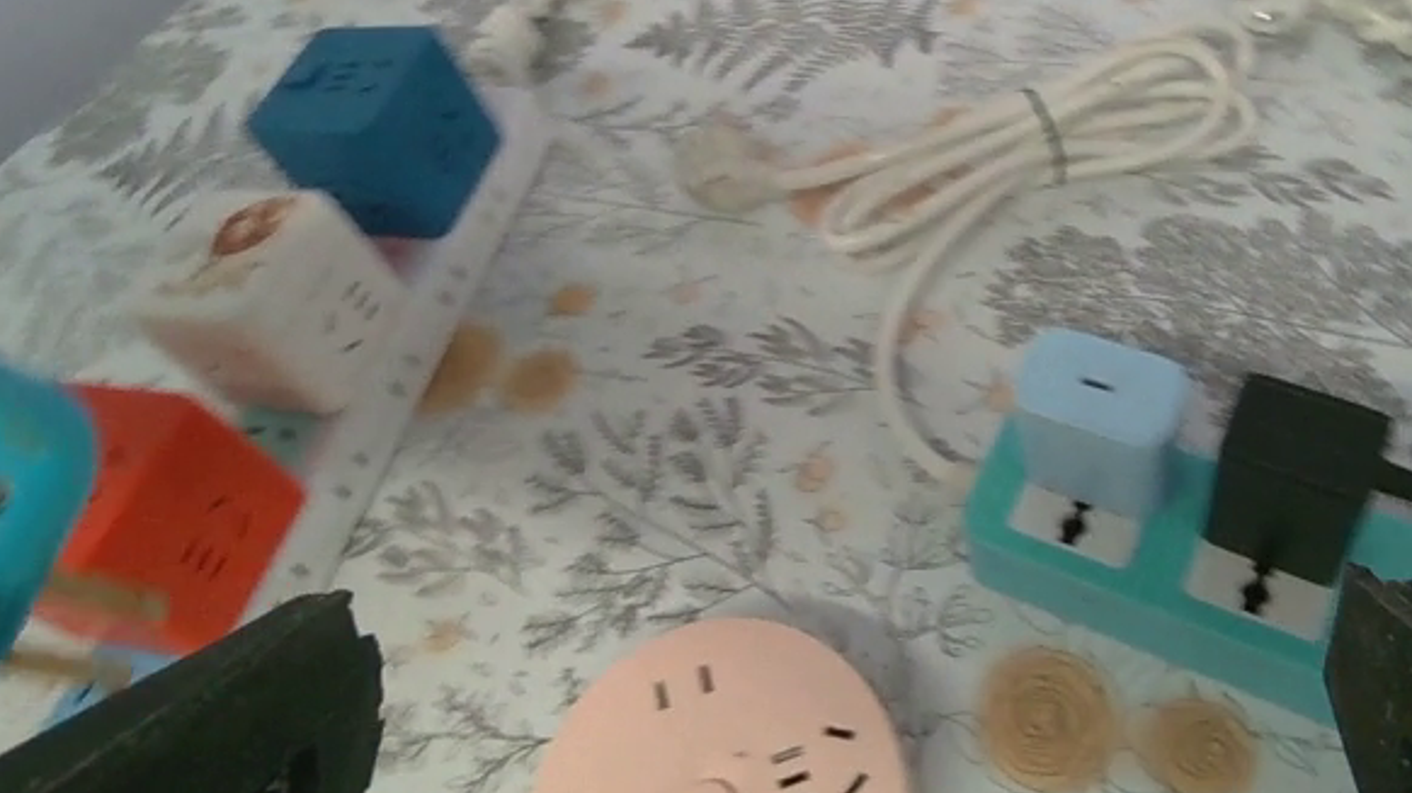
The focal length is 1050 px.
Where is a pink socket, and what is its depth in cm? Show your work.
Position in the image: (724, 750)
Edges: (556, 736), (894, 736)
Size in pixels = 894 - 556 = 338 px
Physical size ≈ 9.1 cm
Depth = focal length · physical size / size in pixels = 1050 · 9.1 / 338 = 28.3 cm
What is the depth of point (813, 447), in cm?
35.4
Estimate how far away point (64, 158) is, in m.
0.55
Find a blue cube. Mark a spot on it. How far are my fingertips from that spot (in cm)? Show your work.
Where the fingertips would meet: pixel (874, 651), depth ≈ 9.5 cm
Blue cube: pixel (374, 127), depth ≈ 36.8 cm
Ahead = object depth - fingertip depth = 36.8 - 9.5 = 27.3 cm
Right of the fingertips ≈ -17.2 cm
Down from the fingertips ≈ -8.8 cm
Distance = √(ahead² + right² + down²) = √(27.3² + (-17.2)² + (-8.8)²) = 33.4 cm
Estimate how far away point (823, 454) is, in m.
0.35
